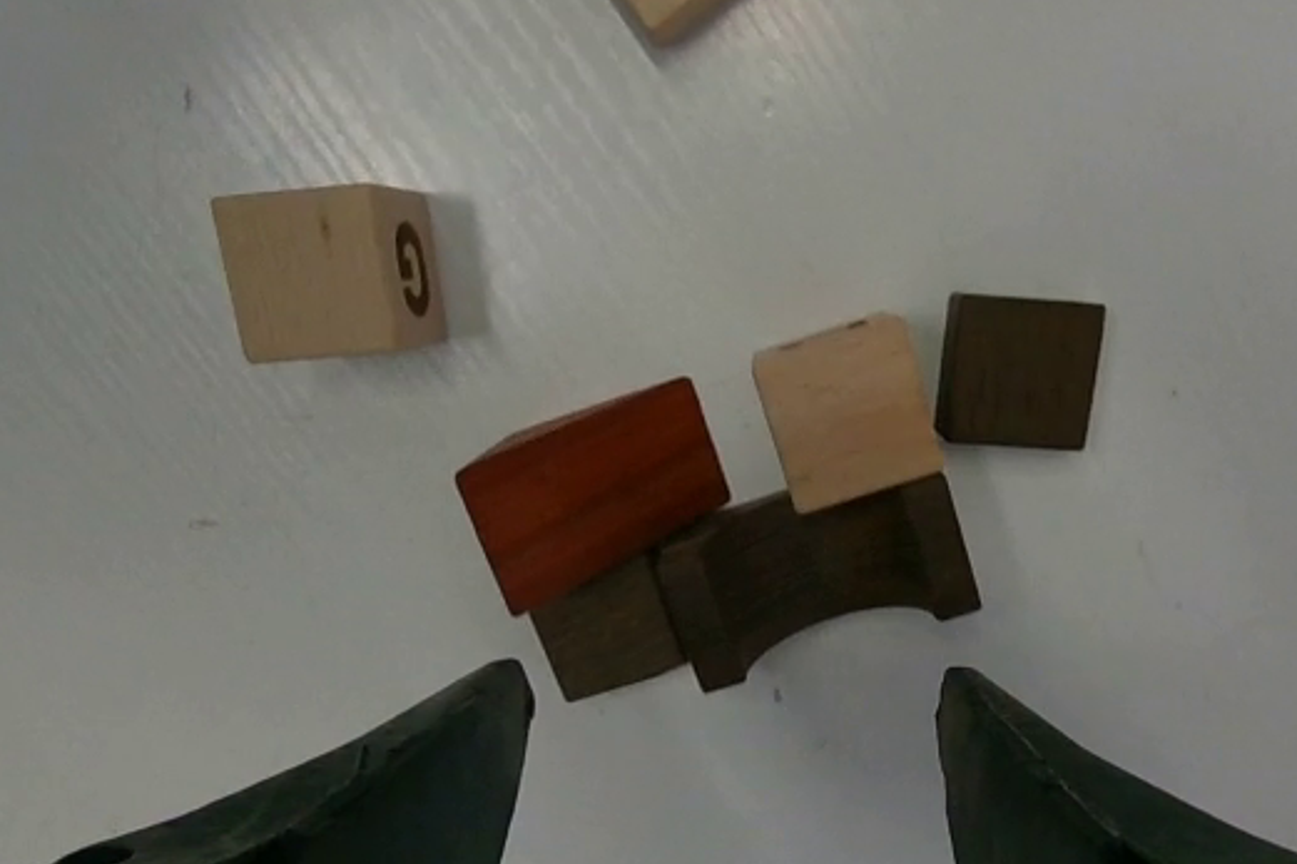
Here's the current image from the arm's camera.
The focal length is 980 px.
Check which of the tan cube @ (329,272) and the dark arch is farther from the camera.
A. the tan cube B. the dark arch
B
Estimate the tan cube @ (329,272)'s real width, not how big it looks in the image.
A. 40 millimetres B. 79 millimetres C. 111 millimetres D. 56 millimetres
A
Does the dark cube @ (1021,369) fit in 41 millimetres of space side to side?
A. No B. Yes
B
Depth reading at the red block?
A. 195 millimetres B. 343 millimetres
A
